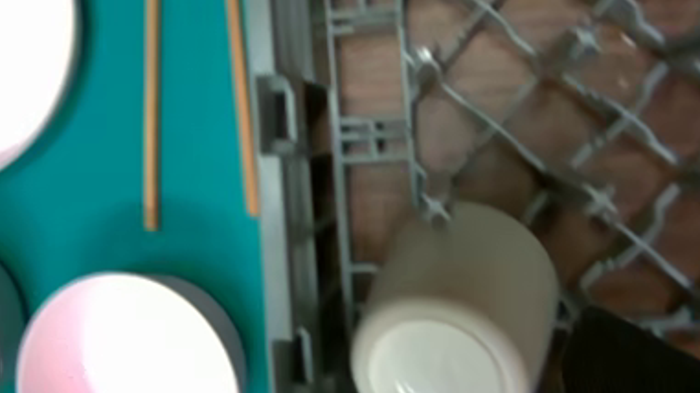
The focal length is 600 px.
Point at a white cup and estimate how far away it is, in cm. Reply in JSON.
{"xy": [452, 338], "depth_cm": 18.2}
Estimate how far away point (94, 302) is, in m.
0.306
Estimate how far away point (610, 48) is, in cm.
26.9
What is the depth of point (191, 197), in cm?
32.6
